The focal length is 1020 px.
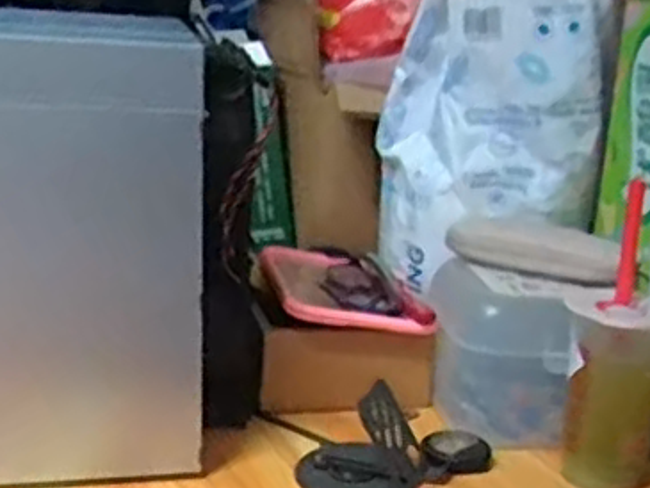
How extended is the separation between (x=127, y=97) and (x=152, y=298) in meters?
0.131

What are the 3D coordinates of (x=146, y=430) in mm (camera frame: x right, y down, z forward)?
(-120, 126, 696)

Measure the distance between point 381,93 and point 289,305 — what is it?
0.835 feet

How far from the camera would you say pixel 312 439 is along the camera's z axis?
765mm

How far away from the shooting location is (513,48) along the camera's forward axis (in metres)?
0.868

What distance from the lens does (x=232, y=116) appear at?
2.409ft

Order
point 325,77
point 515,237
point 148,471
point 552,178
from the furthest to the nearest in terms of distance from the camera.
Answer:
point 325,77 > point 552,178 > point 515,237 > point 148,471

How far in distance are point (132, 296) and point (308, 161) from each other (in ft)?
1.426

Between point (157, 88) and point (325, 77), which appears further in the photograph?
point (325, 77)

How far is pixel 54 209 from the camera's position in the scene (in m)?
0.657

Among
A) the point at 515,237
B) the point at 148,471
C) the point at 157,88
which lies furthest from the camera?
the point at 515,237

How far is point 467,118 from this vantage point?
2.896 ft

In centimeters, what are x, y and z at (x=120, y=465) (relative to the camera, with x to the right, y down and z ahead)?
(-13.8, 15.0, 69.6)

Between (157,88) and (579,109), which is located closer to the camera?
(157,88)

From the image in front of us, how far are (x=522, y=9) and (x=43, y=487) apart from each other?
0.529 m

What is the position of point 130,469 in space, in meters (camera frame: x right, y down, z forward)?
(-0.131, 0.153, 0.698)

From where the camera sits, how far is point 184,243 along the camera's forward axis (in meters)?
0.669

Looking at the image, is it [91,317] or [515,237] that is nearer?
[91,317]

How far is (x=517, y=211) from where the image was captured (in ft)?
2.895

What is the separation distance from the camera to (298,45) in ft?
3.391

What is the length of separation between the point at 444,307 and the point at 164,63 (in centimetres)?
30.7

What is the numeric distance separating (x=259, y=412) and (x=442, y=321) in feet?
0.527

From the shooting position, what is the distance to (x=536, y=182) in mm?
890
